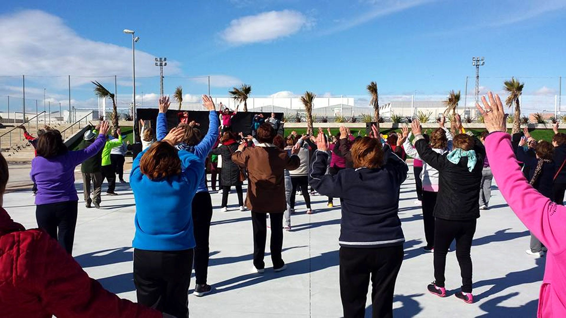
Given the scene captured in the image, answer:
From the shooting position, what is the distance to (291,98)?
4903cm

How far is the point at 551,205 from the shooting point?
154 cm

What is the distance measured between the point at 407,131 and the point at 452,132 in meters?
4.14

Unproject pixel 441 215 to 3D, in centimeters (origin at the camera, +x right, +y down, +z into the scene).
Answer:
(161, 57, 414)

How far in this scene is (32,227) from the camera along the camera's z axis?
7.38 meters

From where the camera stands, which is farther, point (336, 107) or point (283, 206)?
point (336, 107)

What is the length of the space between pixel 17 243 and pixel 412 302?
3.80 metres

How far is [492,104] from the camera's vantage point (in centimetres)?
200

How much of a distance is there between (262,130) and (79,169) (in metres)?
15.0

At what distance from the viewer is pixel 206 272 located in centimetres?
432

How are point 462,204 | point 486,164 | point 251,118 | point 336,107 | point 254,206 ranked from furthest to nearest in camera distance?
1. point 336,107
2. point 251,118
3. point 486,164
4. point 254,206
5. point 462,204

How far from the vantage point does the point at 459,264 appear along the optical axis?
4.74m

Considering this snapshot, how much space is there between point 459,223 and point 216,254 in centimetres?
324

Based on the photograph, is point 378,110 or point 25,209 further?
point 378,110

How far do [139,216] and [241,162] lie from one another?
7.29 ft

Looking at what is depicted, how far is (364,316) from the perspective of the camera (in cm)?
336

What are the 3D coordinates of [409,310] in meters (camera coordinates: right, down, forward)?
(1.21, 1.46, 3.92)

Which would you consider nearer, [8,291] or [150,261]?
[8,291]

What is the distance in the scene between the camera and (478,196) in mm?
4184

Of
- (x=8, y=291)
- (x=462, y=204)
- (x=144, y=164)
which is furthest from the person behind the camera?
(x=462, y=204)

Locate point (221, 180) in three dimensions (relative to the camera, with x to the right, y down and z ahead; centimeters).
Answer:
(-138, 49, 916)

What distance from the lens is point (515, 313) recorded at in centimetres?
386

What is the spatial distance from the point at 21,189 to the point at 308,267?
10.2 metres
